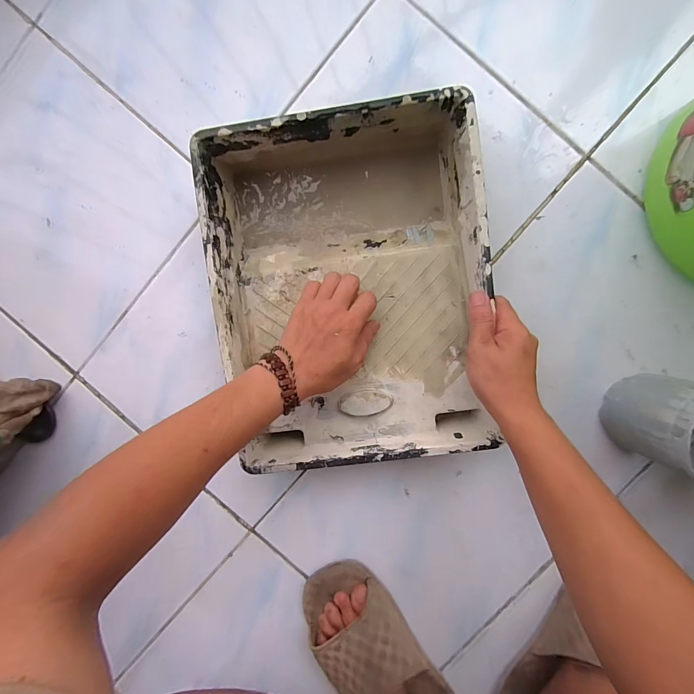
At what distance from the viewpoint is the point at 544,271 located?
41.2 centimetres

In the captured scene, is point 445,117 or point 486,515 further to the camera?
point 486,515

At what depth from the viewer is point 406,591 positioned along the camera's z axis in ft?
1.503

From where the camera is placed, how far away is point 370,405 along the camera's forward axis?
1.268 feet

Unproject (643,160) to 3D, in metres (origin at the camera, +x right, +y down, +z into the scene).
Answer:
(0.335, -0.211, 0.400)

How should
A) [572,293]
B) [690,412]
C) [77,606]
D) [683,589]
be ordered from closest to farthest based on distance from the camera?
[77,606], [683,589], [690,412], [572,293]

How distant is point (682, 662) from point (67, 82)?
0.778 metres

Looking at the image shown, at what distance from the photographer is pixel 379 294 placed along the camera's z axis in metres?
0.394

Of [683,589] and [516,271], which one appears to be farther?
[516,271]

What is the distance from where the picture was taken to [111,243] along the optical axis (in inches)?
17.66

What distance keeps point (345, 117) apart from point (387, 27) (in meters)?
0.157

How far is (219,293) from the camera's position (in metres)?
0.366

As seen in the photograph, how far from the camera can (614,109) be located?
15.71 inches

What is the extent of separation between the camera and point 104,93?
0.436 metres

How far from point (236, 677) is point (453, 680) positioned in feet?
0.940

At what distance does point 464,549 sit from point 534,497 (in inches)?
7.76

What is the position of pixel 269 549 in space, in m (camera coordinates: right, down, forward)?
(-0.100, 0.263, 0.459)

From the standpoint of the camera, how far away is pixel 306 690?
45.1cm

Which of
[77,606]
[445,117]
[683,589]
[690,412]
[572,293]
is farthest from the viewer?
[572,293]

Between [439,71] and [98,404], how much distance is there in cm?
58.0

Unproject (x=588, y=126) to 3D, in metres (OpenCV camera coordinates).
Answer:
(0.272, -0.249, 0.399)

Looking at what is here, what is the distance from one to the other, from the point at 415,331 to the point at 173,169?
1.151 feet

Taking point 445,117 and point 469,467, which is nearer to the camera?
point 445,117
